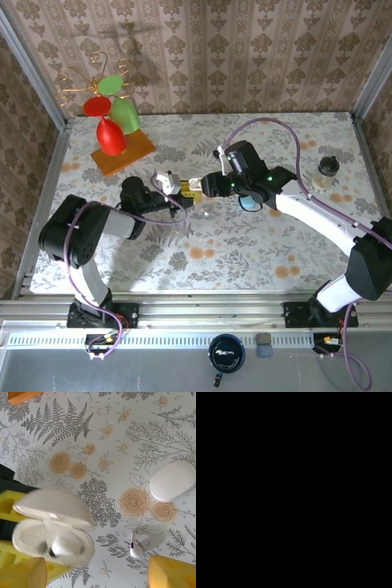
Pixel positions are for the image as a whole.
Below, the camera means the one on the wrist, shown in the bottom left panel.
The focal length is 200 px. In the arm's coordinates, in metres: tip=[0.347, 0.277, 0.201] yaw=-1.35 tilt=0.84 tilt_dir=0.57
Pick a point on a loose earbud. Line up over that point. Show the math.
Loose earbud: at (136, 547)
Going straight down, the gripper lands at: (147, 561)
Error right in the image ≈ -0.011 m
Error up in the image ≈ 0.018 m
Image right, in the arm's axes = (cos(yaw), sin(yaw)) = (cos(-1.35), sin(-1.35)) = (0.219, -0.976)
Image up, in the arm's axes = (-sin(yaw), cos(yaw)) = (0.976, 0.219)
Move = error right × image right + error up × image up = -0.011 × (0.219, -0.976) + 0.018 × (0.976, 0.219) = (0.015, 0.015) m
Target = tip + move = (0.347, 0.277) + (0.015, 0.015) = (0.362, 0.292) m
Length of the move = √(0.015² + 0.015²) = 0.021 m
Already lined up (within 0.02 m)? 0.021 ≥ 0.02, so no
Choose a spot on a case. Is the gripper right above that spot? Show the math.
Case: at (55, 516)
Going straight down, the gripper lands at: (147, 561)
Error right in the image ≈ -0.023 m
Error up in the image ≈ 0.026 m
Image right, in the arm's axes = (cos(yaw), sin(yaw)) = (cos(-1.35), sin(-1.35)) = (0.219, -0.976)
Image up, in the arm's axes = (-sin(yaw), cos(yaw)) = (0.976, 0.219)
Move = error right × image right + error up × image up = -0.023 × (0.219, -0.976) + 0.026 × (0.976, 0.219) = (0.020, 0.028) m
Target = tip + move = (0.347, 0.277) + (0.020, 0.028) = (0.367, 0.305) m
Length of the move = √(0.020² + 0.028²) = 0.034 m
Lined up (within 0.02 m)? 0.034 ≥ 0.02, so no
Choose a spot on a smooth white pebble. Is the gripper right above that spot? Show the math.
Smooth white pebble: at (173, 480)
Going straight down, the gripper lands at: (147, 561)
Error right in the image ≈ 0.045 m
Error up in the image ≈ 0.094 m
Image right, in the arm's axes = (cos(yaw), sin(yaw)) = (cos(-1.35), sin(-1.35)) = (0.219, -0.976)
Image up, in the arm's axes = (-sin(yaw), cos(yaw)) = (0.976, 0.219)
Move = error right × image right + error up × image up = 0.045 × (0.219, -0.976) + 0.094 × (0.976, 0.219) = (0.102, -0.023) m
Target = tip + move = (0.347, 0.277) + (0.102, -0.023) = (0.449, 0.254) m
Length of the move = √(0.102² + (-0.023)²) = 0.105 m
Lined up (within 0.02 m)? 0.105 ≥ 0.02, so no
